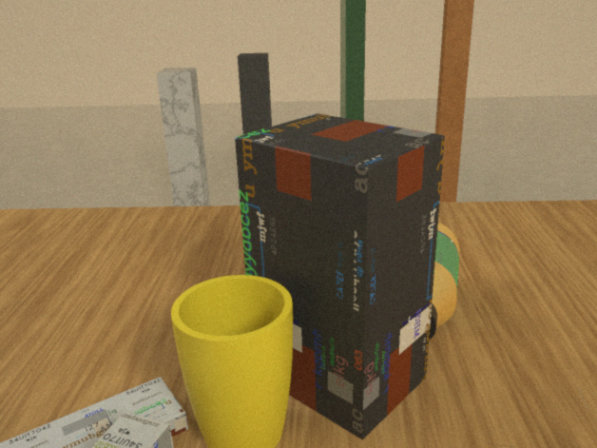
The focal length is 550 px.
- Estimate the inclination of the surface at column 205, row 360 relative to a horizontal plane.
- 88 degrees
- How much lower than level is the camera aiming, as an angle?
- 24 degrees
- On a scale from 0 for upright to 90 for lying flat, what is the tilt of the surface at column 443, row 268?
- 53 degrees
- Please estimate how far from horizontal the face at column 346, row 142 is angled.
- 0 degrees
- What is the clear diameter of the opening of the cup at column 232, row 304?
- 5 cm
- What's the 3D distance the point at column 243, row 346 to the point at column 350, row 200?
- 8 cm
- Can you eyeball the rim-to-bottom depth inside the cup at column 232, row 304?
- 8 cm
